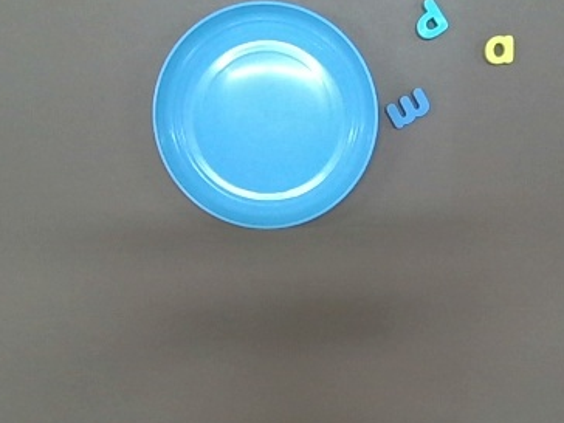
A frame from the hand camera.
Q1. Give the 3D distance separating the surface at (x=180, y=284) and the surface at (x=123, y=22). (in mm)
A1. 247 mm

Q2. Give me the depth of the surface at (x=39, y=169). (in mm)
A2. 571 mm

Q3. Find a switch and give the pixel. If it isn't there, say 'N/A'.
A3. N/A

